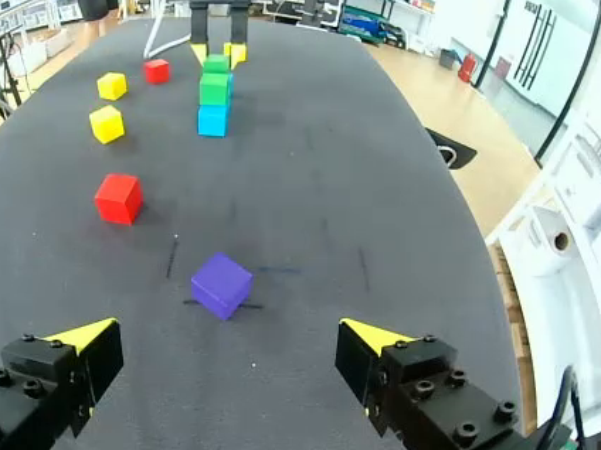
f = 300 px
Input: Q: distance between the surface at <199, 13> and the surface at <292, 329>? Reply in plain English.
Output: Going straight from the surface at <199, 13> to the surface at <292, 329> covers 36.7 centimeters.
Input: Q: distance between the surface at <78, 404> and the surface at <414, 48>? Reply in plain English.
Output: Going straight from the surface at <78, 404> to the surface at <414, 48> covers 480.9 centimeters.
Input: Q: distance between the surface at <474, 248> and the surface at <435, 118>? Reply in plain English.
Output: Going straight from the surface at <474, 248> to the surface at <435, 118> covers 240.8 centimeters.
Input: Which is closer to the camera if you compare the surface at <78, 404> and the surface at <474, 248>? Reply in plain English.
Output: Between the surface at <474, 248> and the surface at <78, 404>, the nearer to the camera turns out to be the surface at <78, 404>.
